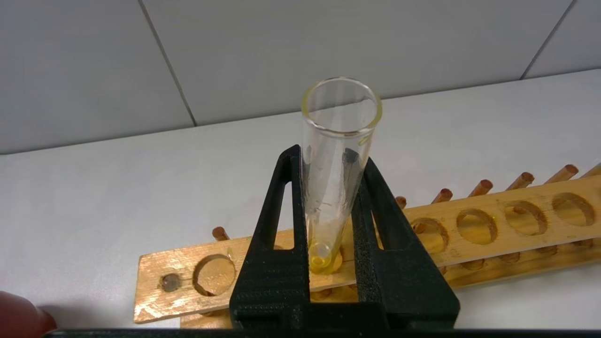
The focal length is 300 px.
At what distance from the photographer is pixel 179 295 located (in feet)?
0.511

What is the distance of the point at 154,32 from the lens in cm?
26.1

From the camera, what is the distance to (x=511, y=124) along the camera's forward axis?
33.5 centimetres

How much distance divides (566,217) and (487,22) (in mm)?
218

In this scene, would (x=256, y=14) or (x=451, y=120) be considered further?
(x=451, y=120)

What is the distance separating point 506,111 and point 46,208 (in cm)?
50.3

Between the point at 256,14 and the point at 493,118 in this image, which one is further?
the point at 493,118

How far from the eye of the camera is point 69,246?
0.272m

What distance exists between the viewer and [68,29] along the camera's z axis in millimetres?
247

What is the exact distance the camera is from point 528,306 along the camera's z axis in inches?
8.95

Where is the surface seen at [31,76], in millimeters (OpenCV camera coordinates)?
(-244, -83, 275)

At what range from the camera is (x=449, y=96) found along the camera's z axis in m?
0.364

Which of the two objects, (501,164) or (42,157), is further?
(42,157)

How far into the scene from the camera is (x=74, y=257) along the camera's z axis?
265 millimetres

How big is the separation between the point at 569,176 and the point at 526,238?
0.076 m

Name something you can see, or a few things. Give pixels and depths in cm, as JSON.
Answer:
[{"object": "wooden rack", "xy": [492, 234], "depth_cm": 17.6}]

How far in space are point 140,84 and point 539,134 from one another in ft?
1.378

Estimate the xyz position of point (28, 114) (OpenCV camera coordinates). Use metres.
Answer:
(-0.276, -0.054, 0.307)
